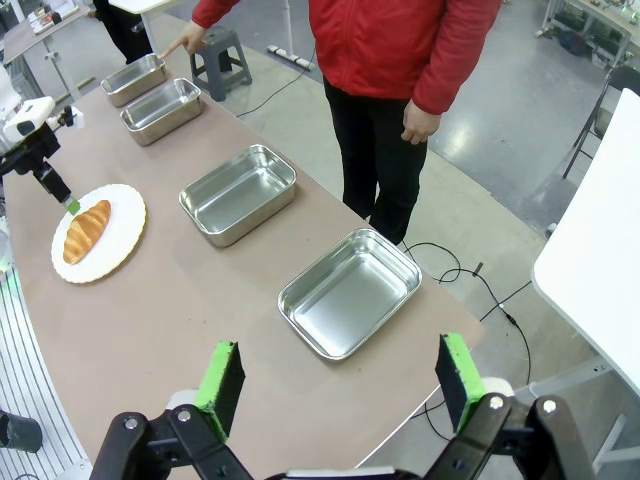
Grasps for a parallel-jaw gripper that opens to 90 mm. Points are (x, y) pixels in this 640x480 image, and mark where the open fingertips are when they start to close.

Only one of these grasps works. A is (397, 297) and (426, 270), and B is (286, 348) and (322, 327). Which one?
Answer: B

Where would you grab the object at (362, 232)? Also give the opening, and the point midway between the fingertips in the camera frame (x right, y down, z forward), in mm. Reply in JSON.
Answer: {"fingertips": [[372, 271], [401, 246]], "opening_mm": 65, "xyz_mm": [102, 17, 548]}

